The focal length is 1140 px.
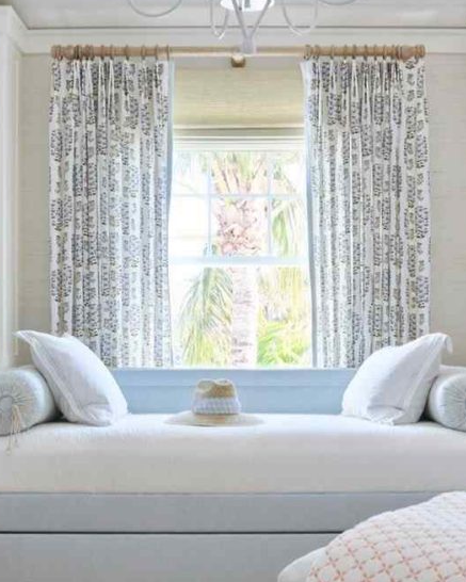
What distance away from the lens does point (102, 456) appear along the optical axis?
13.2ft

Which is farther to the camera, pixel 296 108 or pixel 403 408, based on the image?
pixel 296 108

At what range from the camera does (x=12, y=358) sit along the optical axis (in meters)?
5.12

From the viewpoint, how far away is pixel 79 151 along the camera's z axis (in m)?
5.21

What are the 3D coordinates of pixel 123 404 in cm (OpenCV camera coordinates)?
(-45, 46, 469)

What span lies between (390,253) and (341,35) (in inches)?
41.4

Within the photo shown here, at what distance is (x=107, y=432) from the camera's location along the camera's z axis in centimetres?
410

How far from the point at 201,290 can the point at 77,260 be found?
25.9 inches

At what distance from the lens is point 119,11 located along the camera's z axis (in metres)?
5.22

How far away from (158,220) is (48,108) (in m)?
0.75

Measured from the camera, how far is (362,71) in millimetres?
5236

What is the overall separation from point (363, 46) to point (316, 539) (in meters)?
2.39

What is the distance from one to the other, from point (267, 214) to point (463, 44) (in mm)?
1223

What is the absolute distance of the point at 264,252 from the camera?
5.50m

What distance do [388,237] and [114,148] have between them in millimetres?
1321

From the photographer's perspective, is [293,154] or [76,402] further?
[293,154]

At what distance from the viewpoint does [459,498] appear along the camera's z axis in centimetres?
313

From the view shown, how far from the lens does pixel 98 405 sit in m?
4.37

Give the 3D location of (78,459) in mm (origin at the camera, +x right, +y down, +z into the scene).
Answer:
(-541, 591, 4020)

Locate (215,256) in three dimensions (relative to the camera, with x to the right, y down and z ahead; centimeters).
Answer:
(-8, -17, 547)

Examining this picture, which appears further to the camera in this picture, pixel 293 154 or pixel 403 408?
pixel 293 154
